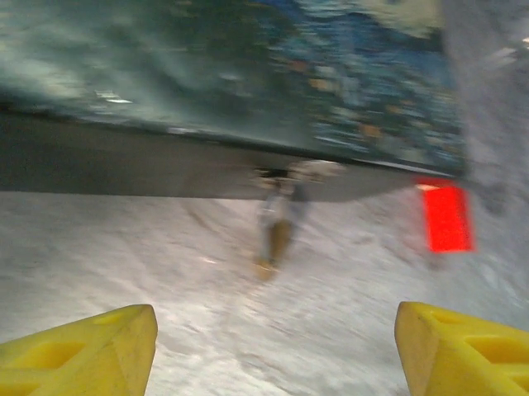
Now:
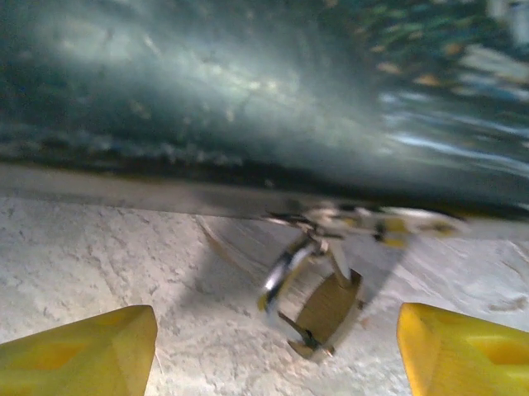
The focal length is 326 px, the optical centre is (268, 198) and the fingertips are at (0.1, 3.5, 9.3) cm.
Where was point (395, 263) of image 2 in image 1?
[300, 221]
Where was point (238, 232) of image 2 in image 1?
[210, 207]
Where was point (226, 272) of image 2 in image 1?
[205, 234]
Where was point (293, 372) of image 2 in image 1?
[255, 294]
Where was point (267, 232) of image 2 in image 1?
[228, 206]
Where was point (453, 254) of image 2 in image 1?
[332, 213]
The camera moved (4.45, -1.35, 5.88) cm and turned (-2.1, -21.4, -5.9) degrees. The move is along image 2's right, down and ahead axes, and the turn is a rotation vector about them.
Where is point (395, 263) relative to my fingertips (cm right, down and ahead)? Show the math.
Same point in image 1: (300, 221)
Lens distortion: small
Corrected for the turn = (300, 221) rotated by (2.1, 21.4, 5.9) degrees = (431, 221)
Parallax in y = 221 - 263 = -42 px
Pixels from centre = 221 - 198 = 23 px
Depth = (focal length * move down - pixels from centre * move ahead) / parallax = (326 * (-1.35) - 23 * 5.88) / (-42) = (-440.1 - 135.24) / (-42) = -575.34 / (-42) = 13.7 cm
Right of the camera = (x - centre x) * depth / focal length = (395 - 268) * 13.7 / 326 = 5.3 cm
Down from the camera = (y - centre y) * depth / focal length = (263 - 198) * 13.7 / 326 = 2.7 cm
Offset = (right, down, depth) - fingertips = (5.3, 2.7, 13.7) - (0.1, 3.5, 9.3) = (5.2, -0.8, 4.4) cm
Between the fingers? no
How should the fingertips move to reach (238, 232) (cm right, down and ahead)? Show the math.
Same point in image 1: (210, 207)
Lens distortion: small
Corrected for the turn = (210, 207) rotated by (2.1, 21.4, 5.9) degrees = (333, 195)
Parallax in x = 333 - 238 = 95 px
Pixels from centre = 333 - 268 = 65 px
Depth = (focal length * move right - pixels from centre * move ahead) / parallax = (326 * 4.45 - 65 * 5.88) / 95 = (1450.7 - 382.2) / 95 = 1068.5 / 95 = 11.2 cm
Right of the camera = (x - centre x) * depth / focal length = (238 - 268) * 11.2 / 326 = -1.0 cm
Down from the camera = (y - centre y) * depth / focal length = (232 - 198) * 11.2 / 326 = 1.2 cm
Offset = (right, down, depth) - fingertips = (-1.0, 1.2, 11.2) - (0.1, 3.5, 9.3) = (-1.1, -2.3, 1.9) cm
Between the fingers? no
